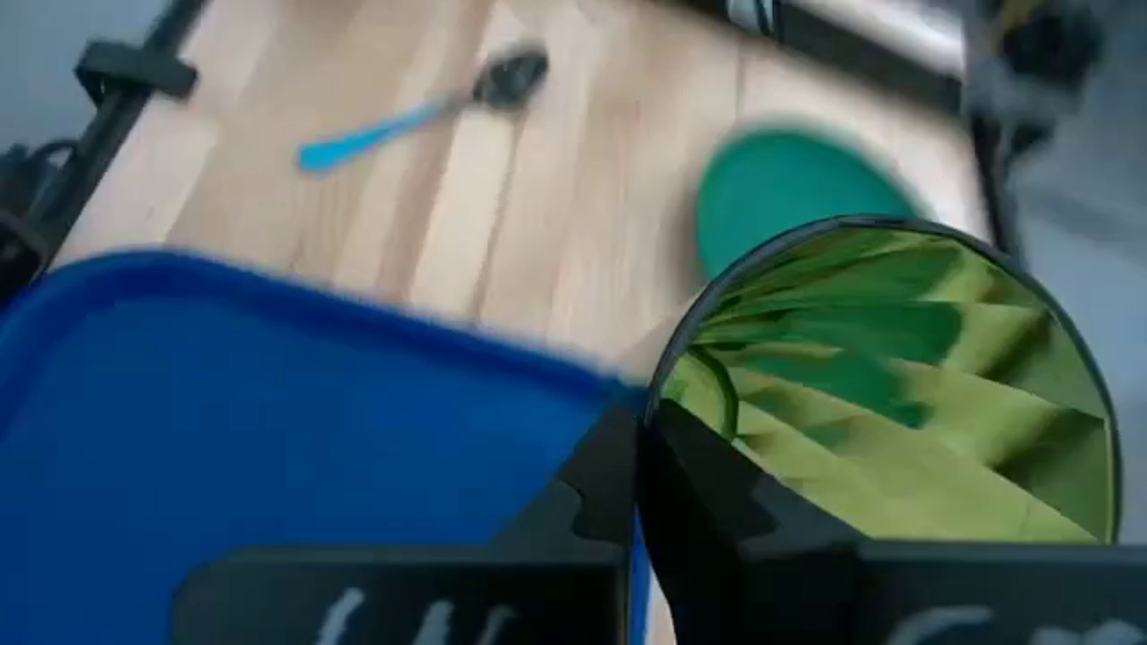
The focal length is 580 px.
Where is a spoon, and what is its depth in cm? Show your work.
Pixel: (511, 77)
Endpoints: (316, 171), (547, 64)
Span in the image = √((547 − 316)² + (171 − 64)²) = 255 px
Physical span ≈ 18.6 cm
Distance from the camera = focal length × physical span / span in the image = 580 × 18.6 / 255 = 42.3 cm
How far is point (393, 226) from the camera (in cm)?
37.8
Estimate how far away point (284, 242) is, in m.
0.351
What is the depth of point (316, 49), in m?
0.410
